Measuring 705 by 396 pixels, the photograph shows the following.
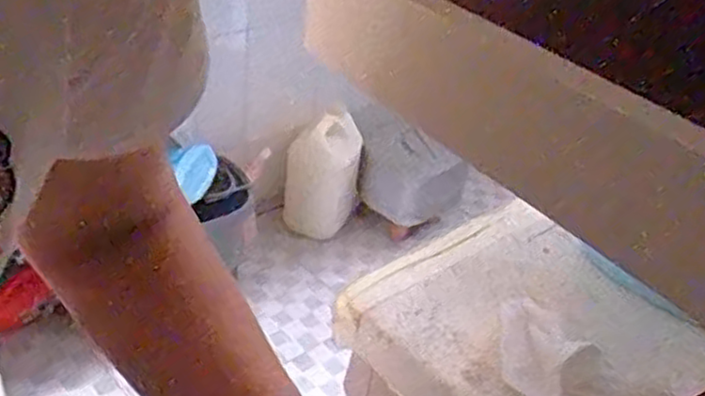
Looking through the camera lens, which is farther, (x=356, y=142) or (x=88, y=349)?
(x=356, y=142)

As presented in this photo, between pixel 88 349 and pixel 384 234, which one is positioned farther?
pixel 384 234

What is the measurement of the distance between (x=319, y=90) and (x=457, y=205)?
25.64 inches

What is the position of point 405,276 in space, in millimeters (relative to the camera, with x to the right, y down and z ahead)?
(47, 69, 646)

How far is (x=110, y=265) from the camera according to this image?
391 millimetres

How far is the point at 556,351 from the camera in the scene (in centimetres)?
57.3

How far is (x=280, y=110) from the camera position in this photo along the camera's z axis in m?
2.015

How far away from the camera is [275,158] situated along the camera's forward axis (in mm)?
2066

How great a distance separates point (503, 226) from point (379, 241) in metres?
1.403

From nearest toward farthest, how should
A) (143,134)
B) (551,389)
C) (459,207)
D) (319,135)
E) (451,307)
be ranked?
(143,134), (551,389), (451,307), (319,135), (459,207)

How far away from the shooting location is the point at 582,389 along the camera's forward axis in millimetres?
546

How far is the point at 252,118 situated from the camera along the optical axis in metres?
2.047

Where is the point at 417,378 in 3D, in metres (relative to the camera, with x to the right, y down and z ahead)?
(0.051, 0.142, 0.569)

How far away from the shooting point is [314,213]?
211.2 cm

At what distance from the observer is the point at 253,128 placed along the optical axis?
6.740 feet

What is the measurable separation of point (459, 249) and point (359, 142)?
4.722 ft

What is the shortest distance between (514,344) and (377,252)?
1.543 meters

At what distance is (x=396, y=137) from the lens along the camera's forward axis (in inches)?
85.38

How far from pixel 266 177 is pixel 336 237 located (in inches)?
10.78

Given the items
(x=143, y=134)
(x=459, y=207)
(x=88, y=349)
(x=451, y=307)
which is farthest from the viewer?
(x=459, y=207)

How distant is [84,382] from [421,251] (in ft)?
3.845

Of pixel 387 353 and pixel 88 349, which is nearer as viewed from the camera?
pixel 387 353

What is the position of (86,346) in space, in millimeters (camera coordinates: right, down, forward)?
(-607, 339, 1651)
